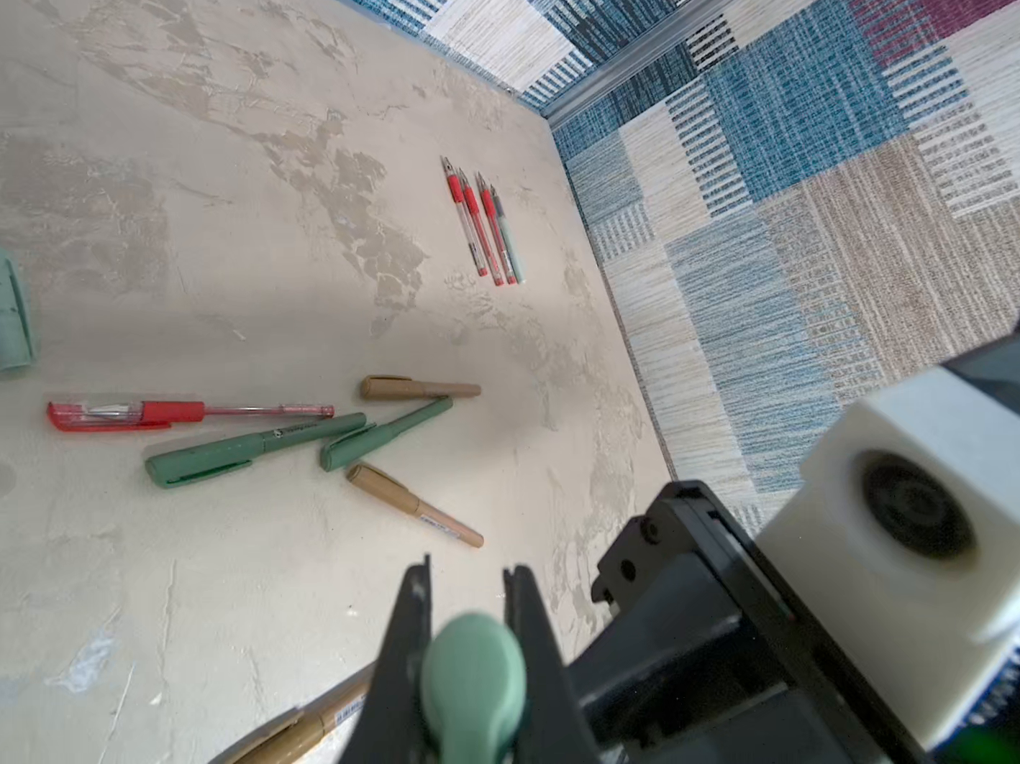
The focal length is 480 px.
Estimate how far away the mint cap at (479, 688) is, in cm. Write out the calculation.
True size ~ 1.4 cm
Opposite edges: (420, 688), (526, 688)
Apparent size = 526 - 420 = 106 px
Depth = focal length * true size / apparent size = 480 * 1.4 / 106 = 6.3 cm
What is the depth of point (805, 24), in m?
0.693
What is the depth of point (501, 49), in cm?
72.5
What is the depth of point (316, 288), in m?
0.363
